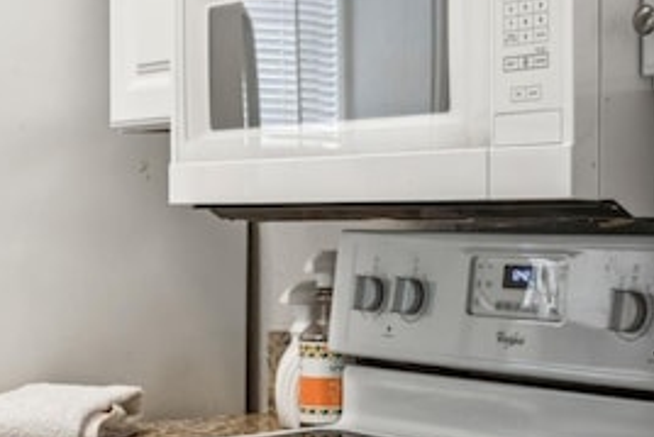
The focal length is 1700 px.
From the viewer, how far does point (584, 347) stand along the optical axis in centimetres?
204

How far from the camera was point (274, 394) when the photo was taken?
2.73 meters

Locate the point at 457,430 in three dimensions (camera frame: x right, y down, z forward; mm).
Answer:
(170, 276, 2220)

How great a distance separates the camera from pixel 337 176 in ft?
6.68

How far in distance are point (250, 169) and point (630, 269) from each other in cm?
50

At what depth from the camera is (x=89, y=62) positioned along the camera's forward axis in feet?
8.84

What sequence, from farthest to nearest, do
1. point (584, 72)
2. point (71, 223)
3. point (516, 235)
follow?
point (71, 223) > point (516, 235) > point (584, 72)

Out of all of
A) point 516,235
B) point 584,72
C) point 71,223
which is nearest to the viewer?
point 584,72

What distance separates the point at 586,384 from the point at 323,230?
2.55ft

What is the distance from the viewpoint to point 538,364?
82.5 inches

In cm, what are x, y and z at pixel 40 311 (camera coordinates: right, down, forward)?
(-45, 14, 263)

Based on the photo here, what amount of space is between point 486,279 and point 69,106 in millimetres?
825

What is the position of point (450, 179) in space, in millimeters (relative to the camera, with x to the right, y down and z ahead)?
(136, -43, 1883)

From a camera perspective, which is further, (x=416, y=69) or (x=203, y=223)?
(x=203, y=223)

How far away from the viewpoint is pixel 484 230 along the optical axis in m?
2.27

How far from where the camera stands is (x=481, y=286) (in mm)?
2182

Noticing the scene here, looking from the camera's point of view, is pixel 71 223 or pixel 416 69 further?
pixel 71 223

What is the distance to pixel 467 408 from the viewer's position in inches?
86.9

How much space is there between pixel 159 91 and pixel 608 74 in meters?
0.91

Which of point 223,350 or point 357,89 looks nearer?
point 357,89

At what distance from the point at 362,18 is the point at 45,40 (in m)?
0.79

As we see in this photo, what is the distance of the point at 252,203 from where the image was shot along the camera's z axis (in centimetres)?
221

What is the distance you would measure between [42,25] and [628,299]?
3.62 ft
